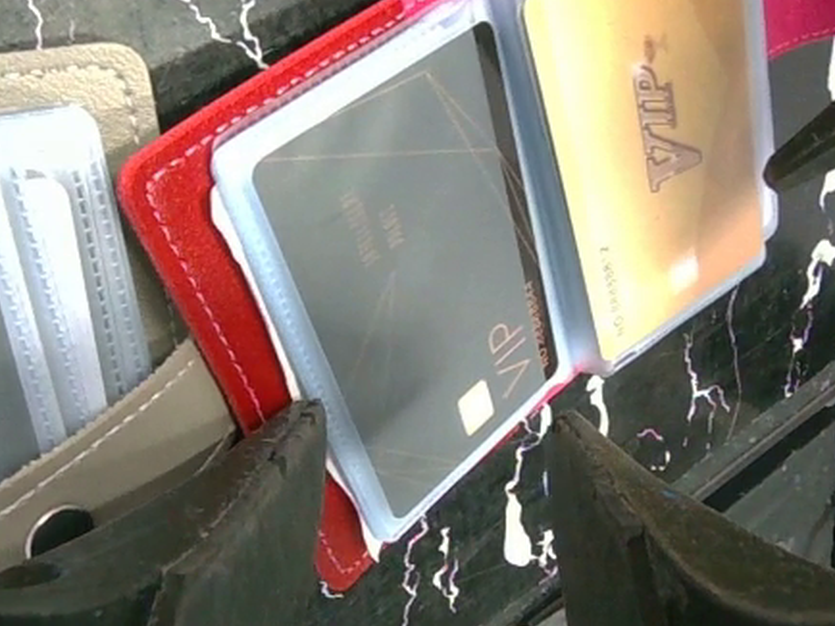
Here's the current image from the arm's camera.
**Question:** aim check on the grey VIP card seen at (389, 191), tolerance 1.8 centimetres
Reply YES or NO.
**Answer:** NO

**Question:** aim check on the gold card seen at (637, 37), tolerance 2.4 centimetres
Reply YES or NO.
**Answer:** NO

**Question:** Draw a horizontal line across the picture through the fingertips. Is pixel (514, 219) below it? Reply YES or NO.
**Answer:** NO.

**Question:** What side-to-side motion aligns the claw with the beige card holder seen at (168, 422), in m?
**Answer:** For the beige card holder seen at (168, 422): 0.039 metres to the left.

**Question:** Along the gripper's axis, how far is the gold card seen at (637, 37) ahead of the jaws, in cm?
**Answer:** About 6.3 centimetres along the axis.

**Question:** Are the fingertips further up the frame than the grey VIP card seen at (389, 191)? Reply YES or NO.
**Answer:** NO.

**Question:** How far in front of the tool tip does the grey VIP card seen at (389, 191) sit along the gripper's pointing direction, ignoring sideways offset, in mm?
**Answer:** 24 millimetres from the fingertips.

